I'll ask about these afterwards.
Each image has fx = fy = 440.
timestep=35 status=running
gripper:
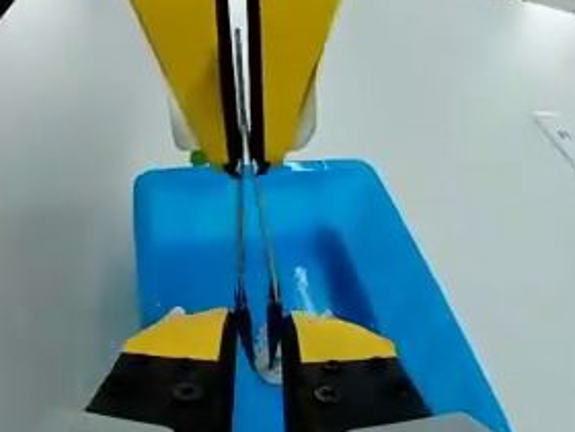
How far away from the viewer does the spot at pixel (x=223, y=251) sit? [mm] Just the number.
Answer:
233
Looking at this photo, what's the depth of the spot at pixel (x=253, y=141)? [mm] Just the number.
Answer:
89
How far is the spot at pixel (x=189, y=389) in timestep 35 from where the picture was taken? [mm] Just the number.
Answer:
78
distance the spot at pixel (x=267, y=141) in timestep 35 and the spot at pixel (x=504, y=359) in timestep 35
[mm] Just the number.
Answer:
208
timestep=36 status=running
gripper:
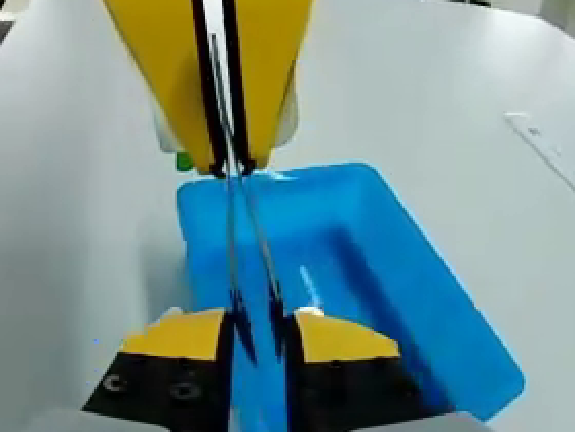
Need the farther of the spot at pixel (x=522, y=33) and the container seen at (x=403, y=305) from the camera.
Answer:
spot at pixel (x=522, y=33)
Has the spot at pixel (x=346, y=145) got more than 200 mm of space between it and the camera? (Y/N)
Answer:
Y.
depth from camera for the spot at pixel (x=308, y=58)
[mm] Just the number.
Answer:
477
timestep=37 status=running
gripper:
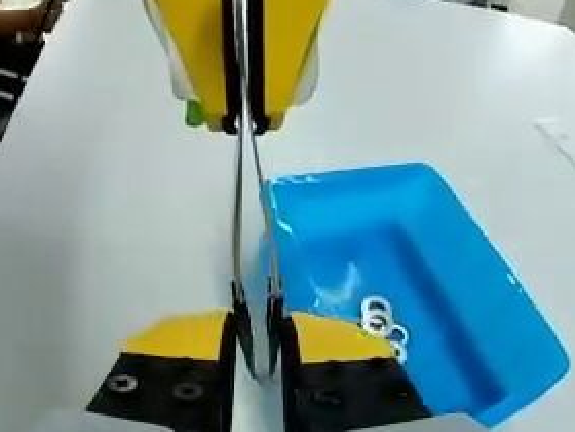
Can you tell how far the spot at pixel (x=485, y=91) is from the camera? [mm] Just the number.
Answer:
508
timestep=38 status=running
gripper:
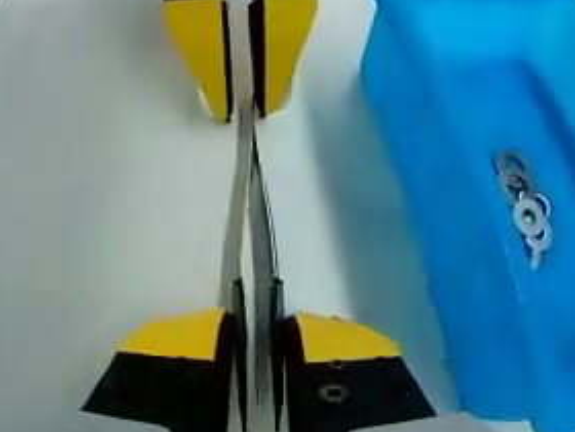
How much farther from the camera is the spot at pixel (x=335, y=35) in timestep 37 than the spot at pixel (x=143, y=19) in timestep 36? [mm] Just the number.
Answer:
458
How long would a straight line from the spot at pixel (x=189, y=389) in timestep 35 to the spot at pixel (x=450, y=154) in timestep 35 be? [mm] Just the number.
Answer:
308
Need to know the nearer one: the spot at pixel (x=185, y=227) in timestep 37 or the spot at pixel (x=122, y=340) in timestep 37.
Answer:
spot at pixel (x=122, y=340) in timestep 37
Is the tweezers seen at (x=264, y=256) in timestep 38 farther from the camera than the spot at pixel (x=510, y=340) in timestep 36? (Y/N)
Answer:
N.
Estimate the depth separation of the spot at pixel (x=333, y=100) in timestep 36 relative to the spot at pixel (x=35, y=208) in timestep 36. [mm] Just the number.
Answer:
166
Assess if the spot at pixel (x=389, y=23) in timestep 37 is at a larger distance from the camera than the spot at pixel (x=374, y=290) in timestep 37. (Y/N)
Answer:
Y.
